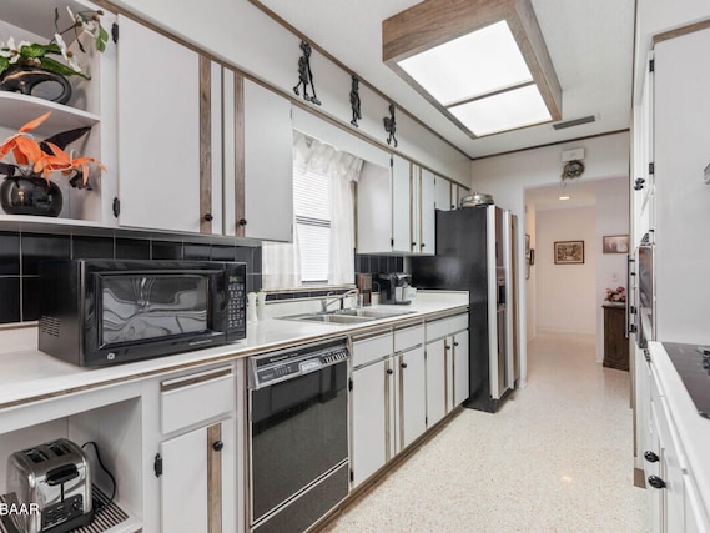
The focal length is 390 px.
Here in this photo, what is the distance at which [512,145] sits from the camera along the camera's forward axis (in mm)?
4400

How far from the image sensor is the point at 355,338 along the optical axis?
83.6 inches

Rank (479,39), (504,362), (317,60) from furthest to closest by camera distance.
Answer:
(504,362), (317,60), (479,39)

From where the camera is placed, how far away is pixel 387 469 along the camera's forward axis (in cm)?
247

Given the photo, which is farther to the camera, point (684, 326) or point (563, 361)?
point (563, 361)

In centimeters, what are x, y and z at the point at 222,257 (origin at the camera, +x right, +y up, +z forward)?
(-73, 5, 213)

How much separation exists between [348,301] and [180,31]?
2118mm

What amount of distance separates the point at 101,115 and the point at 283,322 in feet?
4.53

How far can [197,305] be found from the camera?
4.98 feet

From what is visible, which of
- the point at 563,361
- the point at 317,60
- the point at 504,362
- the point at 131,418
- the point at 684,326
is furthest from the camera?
the point at 563,361

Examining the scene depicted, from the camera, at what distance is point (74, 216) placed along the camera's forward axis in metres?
1.53

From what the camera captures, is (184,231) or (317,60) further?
(317,60)

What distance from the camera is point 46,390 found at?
994mm

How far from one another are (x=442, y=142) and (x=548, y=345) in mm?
4224

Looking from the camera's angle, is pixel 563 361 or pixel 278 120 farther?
pixel 563 361

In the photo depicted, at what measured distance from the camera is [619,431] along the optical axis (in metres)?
3.14

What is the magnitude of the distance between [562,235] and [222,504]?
7858mm

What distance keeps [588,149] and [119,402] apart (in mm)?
4708

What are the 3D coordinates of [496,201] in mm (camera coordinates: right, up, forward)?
(1664, 770, 4733)

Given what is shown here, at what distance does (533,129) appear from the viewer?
12.7 feet

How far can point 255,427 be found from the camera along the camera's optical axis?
5.09ft

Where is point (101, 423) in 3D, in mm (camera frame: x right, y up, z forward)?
(-896, -556, 1342)

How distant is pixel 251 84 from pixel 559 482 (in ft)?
9.32
